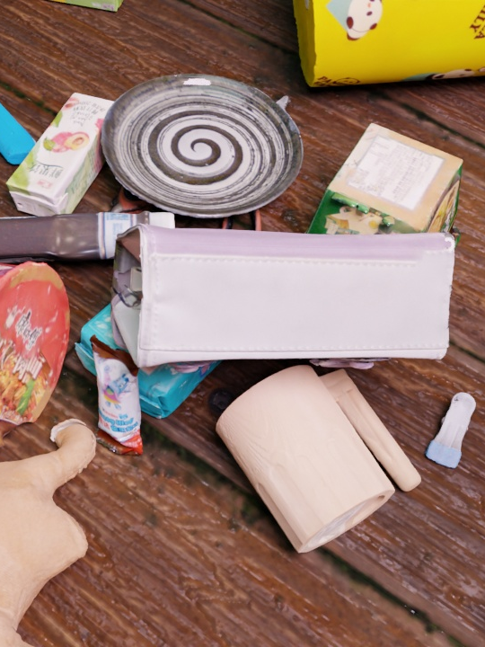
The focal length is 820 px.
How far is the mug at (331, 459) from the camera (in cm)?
58.8
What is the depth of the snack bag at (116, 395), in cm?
59.9
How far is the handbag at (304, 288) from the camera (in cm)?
55.1
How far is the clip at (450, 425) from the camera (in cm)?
61.7
